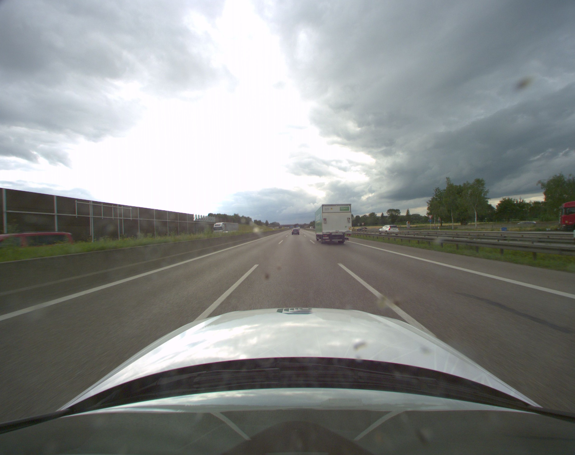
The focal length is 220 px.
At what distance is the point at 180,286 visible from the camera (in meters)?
5.83

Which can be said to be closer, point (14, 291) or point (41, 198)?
point (14, 291)

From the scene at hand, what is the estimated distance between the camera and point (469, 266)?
7841 millimetres

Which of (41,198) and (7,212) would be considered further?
(41,198)

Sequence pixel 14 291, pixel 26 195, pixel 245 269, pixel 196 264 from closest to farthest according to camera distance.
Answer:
pixel 14 291 < pixel 245 269 < pixel 196 264 < pixel 26 195

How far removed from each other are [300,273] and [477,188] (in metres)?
45.9

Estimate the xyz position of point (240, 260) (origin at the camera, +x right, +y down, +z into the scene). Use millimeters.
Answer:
(-2422, 1631, 10250)

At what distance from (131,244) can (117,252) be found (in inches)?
42.6

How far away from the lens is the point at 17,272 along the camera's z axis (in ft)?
15.4

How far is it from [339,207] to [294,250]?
550 cm

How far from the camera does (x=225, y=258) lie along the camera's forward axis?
1137cm

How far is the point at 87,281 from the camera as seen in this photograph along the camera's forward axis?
20.1 feet

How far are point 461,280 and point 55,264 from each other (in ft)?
34.6

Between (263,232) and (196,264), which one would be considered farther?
(263,232)

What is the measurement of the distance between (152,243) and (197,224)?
65.5 meters

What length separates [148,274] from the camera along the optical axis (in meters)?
7.40

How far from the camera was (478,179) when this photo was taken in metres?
39.5

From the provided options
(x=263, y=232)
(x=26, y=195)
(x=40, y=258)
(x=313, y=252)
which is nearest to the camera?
(x=40, y=258)

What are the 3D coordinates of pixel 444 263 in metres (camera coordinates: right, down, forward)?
(6.00, 1.45, 8.44)

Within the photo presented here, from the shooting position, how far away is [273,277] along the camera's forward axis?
22.2 feet

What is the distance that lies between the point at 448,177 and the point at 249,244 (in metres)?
46.3

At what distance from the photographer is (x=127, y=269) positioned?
7.61m

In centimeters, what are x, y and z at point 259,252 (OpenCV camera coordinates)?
(-199, 165, 1345)
